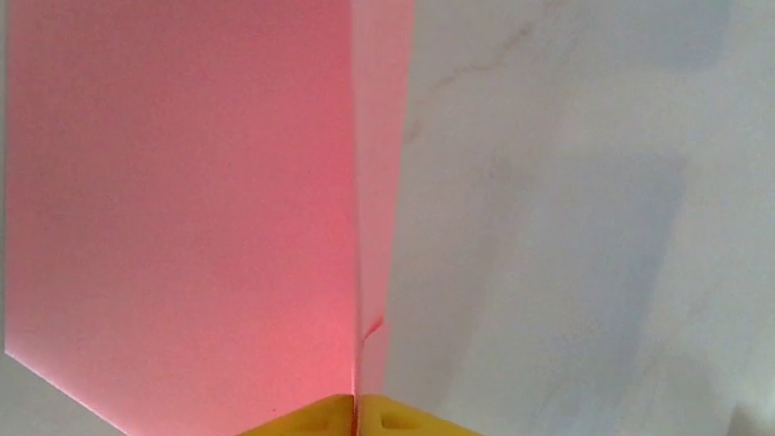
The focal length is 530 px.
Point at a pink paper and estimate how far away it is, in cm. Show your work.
Pixel: (180, 183)
Edge pixels: (8, 182), (354, 182)
Size in the image = 354 − 8 = 346 px
True size ≈ 8.2 cm
Depth = focal length × true size ÷ size in the image = 530 × 8.2 ÷ 346 = 12.6 cm
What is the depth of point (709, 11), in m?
0.293
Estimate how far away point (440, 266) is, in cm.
17.9
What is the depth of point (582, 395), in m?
0.277
